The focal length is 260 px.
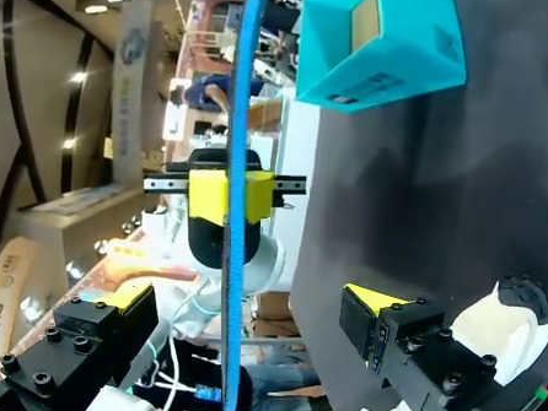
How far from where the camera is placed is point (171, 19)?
4779mm

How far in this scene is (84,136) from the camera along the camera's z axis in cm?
527.8

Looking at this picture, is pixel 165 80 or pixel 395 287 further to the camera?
pixel 165 80

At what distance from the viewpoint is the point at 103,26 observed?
429.2cm

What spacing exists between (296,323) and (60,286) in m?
4.721

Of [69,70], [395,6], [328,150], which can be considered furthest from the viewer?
[69,70]

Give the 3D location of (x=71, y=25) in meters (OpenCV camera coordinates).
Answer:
(-4.703, -4.317, 3.556)

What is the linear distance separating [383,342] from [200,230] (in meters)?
0.187

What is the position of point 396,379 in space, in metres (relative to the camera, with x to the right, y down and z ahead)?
(0.040, 0.055, 0.061)

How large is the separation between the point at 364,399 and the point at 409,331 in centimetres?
44.3

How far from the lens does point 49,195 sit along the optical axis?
4408 millimetres

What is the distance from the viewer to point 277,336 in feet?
5.994

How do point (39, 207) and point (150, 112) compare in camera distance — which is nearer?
point (39, 207)

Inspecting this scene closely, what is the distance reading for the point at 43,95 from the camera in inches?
139.13

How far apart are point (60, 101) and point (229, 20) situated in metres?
4.512

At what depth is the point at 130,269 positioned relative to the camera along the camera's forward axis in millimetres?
4180

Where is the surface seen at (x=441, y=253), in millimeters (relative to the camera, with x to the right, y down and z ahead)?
(219, 64, 282)

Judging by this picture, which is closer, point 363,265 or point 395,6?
point 395,6

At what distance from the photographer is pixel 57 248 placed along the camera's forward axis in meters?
3.655

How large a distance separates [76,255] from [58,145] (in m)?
2.731

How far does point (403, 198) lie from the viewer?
377 millimetres

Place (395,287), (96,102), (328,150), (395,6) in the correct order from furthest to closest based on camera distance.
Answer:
(96,102)
(328,150)
(395,287)
(395,6)

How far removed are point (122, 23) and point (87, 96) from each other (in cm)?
209.2
